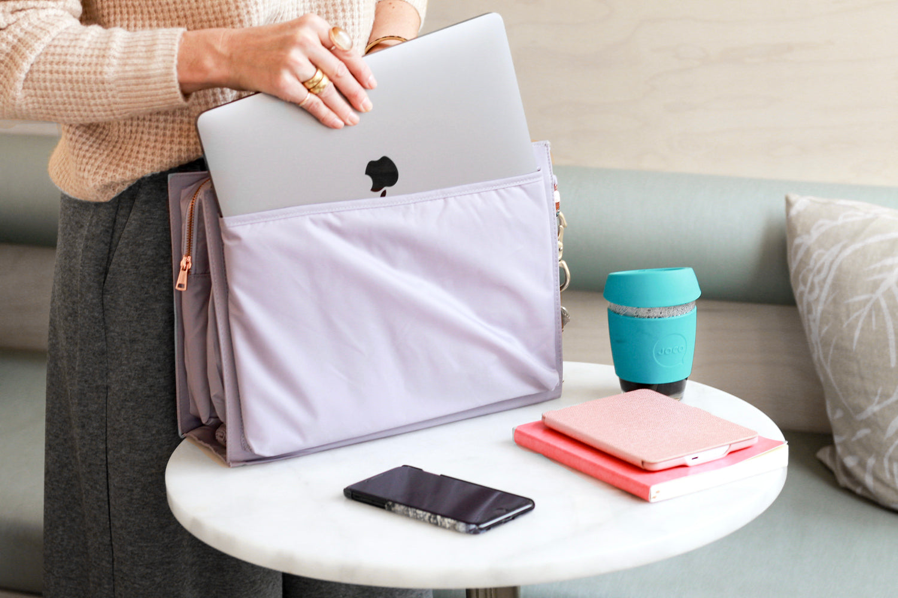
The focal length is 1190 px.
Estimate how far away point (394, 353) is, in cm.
109.9
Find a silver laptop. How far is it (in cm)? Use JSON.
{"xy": [391, 140], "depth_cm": 107.3}
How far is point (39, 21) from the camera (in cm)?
105.9
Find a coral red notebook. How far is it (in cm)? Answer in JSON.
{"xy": [644, 478], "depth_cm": 97.2}
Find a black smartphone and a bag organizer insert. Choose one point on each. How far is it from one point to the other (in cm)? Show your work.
Black smartphone: at (438, 499), depth ~ 96.5 cm
Bag organizer insert: at (363, 312), depth ~ 107.6 cm
Gap across the image ~ 16.5 cm
Depth gap = 107.6 - 96.5 = 11.1 cm
Straight-line distance = sqrt(gap across the image**2 + depth gap**2) = sqrt(16.5**2 + 11.1**2) = 19.9 cm
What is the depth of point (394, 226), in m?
1.08
